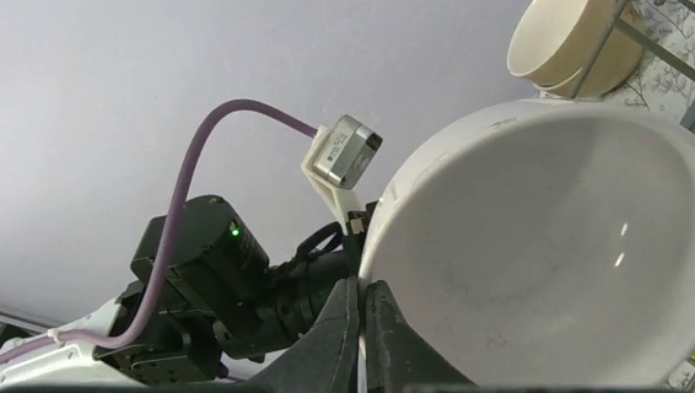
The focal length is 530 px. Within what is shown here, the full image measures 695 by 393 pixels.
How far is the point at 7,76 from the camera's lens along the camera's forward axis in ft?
2.20

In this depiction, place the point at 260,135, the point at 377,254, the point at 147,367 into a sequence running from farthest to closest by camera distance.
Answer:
1. the point at 260,135
2. the point at 147,367
3. the point at 377,254

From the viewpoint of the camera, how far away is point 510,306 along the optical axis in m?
0.18

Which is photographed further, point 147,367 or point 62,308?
point 62,308

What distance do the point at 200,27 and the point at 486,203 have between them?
1.857 feet

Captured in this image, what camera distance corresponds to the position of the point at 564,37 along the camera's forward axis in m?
0.45

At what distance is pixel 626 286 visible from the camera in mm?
169

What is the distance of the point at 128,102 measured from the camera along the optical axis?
2.271 feet

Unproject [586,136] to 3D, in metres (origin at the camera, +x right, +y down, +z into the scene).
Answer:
(0.068, -0.017, 0.149)

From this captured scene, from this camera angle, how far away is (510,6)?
2.121ft

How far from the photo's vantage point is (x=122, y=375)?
0.39m

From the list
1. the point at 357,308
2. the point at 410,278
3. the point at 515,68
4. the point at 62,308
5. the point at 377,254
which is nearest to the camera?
the point at 357,308

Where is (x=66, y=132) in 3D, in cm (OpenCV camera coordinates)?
(-36.6, -8.3, 70.8)

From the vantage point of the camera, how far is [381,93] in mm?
696

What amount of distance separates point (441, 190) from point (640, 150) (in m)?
0.06

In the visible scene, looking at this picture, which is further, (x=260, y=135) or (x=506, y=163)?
(x=260, y=135)

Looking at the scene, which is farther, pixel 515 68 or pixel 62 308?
pixel 62 308

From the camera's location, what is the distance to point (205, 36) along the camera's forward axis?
65.4 centimetres

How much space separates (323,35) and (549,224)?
53.5cm

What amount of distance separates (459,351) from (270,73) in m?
0.56

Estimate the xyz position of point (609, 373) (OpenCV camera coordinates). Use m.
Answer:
(0.085, 0.057, 0.165)

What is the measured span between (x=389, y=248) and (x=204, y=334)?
255 mm

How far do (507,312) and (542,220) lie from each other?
0.04 m
